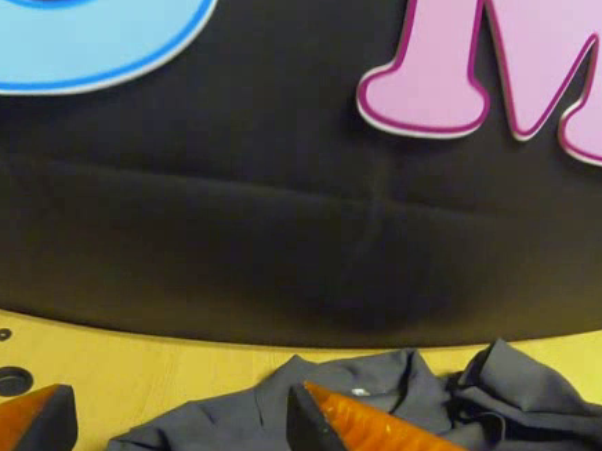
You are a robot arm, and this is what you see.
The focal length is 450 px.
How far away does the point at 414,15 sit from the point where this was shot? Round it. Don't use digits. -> twenty-nine centimetres
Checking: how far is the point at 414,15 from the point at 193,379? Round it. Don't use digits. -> forty-five centimetres
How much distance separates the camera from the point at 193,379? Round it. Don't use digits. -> forty-five centimetres
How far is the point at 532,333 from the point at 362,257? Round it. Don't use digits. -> thirty-five centimetres
